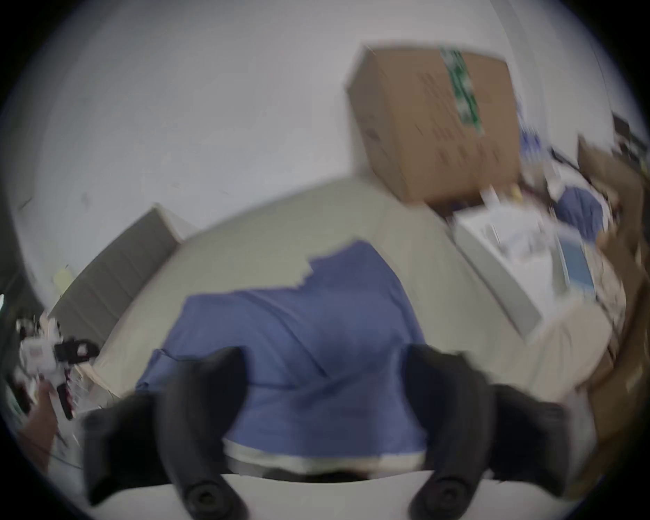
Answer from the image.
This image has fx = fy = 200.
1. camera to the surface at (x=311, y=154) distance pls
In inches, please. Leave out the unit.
41
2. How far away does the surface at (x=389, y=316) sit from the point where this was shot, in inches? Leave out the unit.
12
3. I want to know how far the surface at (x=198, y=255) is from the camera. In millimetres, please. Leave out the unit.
875
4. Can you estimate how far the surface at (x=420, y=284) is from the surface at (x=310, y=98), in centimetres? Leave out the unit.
107
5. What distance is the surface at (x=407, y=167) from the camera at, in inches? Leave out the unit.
20
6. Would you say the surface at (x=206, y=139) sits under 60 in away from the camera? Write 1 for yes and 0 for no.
1
